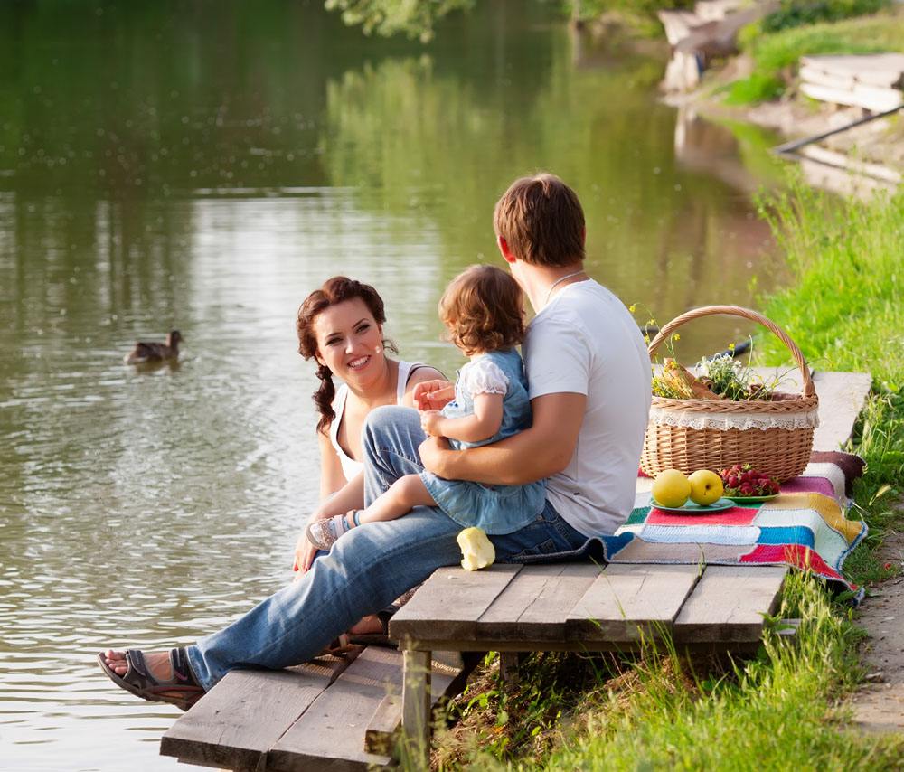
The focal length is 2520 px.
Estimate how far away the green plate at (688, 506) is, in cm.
837.5
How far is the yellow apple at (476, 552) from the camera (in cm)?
688.9
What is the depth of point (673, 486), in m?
8.362
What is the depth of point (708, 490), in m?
8.412
